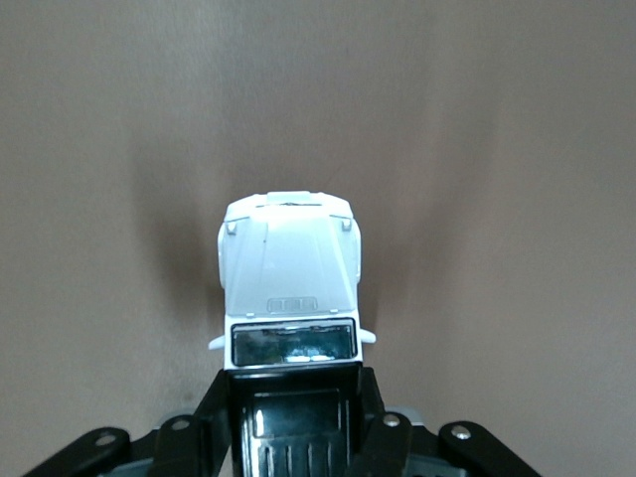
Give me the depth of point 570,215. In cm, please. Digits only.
17.6
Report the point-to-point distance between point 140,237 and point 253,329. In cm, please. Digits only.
6.3
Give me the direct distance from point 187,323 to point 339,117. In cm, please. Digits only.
10.6
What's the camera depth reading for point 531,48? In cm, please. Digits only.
15.8
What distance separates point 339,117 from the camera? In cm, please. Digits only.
15.4
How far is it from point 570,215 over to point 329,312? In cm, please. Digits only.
12.5
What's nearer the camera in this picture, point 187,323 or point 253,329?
point 253,329
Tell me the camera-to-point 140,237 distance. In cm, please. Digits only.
15.3
